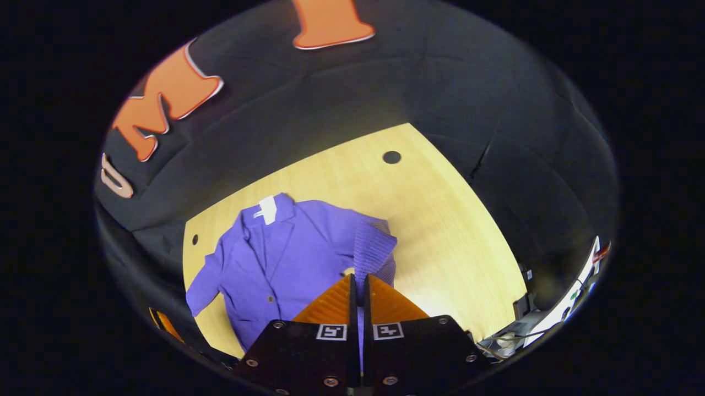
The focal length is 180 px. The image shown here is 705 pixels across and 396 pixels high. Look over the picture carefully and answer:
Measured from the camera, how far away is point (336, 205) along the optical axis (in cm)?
44.2

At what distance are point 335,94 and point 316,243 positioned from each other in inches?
15.78

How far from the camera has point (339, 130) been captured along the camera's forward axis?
1.595 ft

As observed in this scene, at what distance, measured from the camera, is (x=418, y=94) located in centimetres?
39.8

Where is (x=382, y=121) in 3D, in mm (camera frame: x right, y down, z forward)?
(93, -294, 506)

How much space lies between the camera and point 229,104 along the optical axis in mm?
247

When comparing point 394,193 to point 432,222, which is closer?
point 432,222

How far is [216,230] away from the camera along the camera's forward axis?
50.3cm

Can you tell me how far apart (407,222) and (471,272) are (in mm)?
194

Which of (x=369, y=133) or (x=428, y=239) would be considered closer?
(x=428, y=239)

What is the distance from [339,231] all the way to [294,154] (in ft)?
1.043

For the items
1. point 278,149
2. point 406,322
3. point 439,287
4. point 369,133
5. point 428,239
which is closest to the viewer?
point 406,322

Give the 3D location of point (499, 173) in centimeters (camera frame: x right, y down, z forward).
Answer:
(71.5, -16.4, 63.8)

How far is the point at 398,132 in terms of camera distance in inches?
21.32

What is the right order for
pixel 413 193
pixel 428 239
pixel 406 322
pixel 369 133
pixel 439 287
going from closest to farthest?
pixel 406 322, pixel 439 287, pixel 428 239, pixel 413 193, pixel 369 133

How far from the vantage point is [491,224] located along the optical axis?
1.038ft

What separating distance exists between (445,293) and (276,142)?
0.582 m

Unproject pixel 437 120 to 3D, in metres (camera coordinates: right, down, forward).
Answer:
(0.291, -0.327, 0.505)

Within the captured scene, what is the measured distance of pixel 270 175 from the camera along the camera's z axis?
56.9 centimetres

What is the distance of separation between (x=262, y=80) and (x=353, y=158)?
0.361m

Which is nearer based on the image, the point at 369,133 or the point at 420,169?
the point at 420,169

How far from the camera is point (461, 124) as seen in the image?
0.499 metres

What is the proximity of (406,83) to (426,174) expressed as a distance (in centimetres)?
28.8
